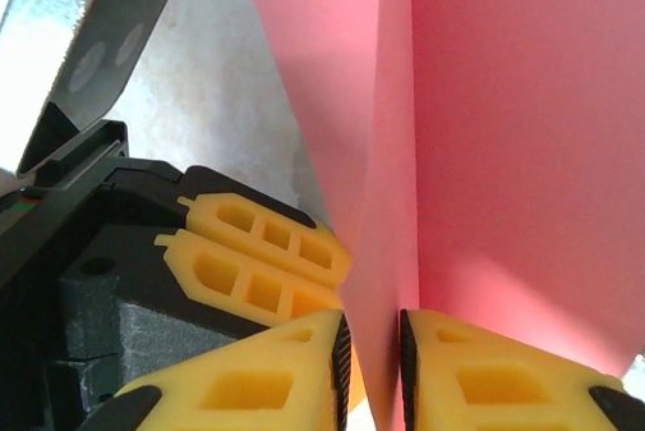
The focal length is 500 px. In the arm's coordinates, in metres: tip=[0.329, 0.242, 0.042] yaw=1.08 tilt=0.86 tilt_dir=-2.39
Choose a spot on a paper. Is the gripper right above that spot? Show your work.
Paper: at (542, 154)
Spot straight below the gripper: (379, 332)
Gap right in the image ≈ 0.014 m
Gap up in the image ≈ 0.031 m
Image right, in the arm's axes = (cos(yaw), sin(yaw)) = (cos(1.08), sin(1.08)) = (0.471, 0.882)
Image up, in the arm's axes = (-sin(yaw), cos(yaw)) = (-0.882, 0.471)
Move = gap right · image right + gap up · image up = 0.014 · (0.471, 0.882) + 0.031 · (-0.882, 0.471) = (-0.021, 0.027) m
Goal = tip + move = (0.329, 0.242) + (-0.021, 0.027) = (0.308, 0.269) m
Length of the move = √((-0.021)² + 0.027²) = 0.034 m
Lined up (within 0.02 m)? 0.034 ≥ 0.02, so no
